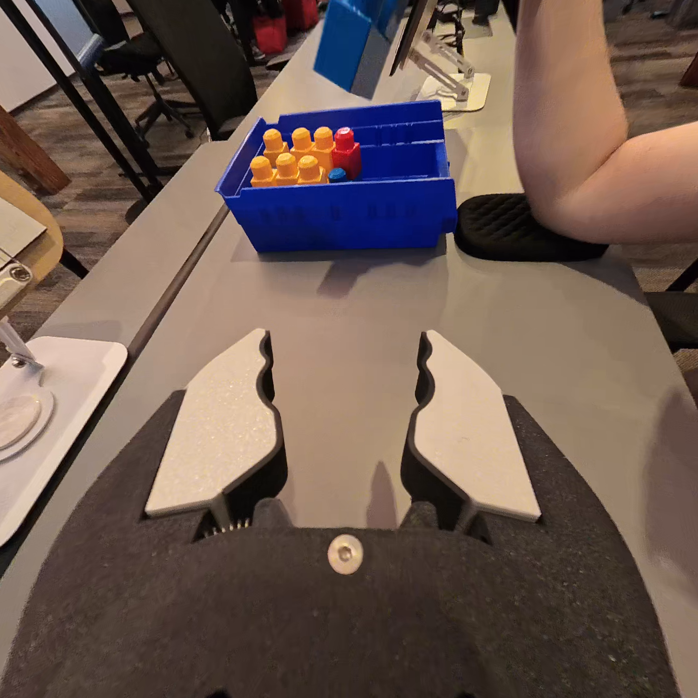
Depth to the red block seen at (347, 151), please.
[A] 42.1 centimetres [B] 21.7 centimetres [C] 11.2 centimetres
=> [A]
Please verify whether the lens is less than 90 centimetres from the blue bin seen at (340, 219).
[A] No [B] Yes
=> [B]
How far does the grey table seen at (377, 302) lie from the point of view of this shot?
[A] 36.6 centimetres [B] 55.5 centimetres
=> [A]
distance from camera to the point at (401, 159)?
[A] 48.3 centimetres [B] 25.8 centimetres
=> [A]
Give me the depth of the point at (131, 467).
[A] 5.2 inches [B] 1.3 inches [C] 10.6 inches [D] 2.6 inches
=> [D]
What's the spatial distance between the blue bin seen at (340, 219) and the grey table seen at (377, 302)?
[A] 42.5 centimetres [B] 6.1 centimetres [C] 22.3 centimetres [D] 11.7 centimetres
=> [D]
